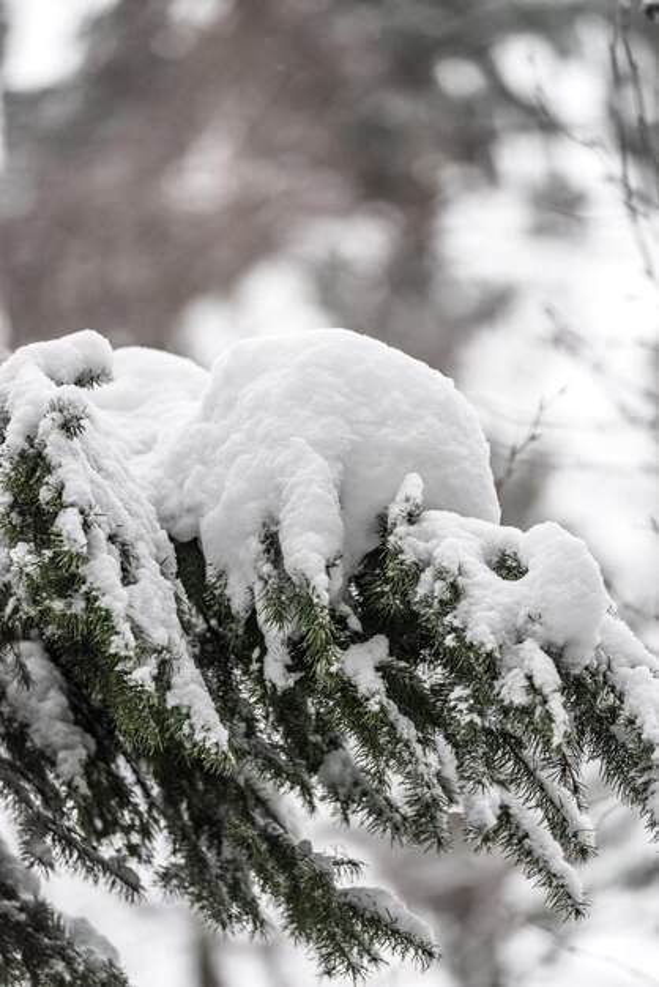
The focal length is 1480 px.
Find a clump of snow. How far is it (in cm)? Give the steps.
Pixel: (317, 456)
Edges: (156, 500), (472, 412)
Size in the image = √((472 - 156)² + (500 - 412)²) = 328 px
Real size ≈ 22.0 cm
Distance from the camera = focal length × real size / size in the image = 1480 × 22.0 / 328 = 99.3 cm
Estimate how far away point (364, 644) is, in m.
0.938
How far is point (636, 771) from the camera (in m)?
0.881
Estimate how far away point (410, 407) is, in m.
1.003
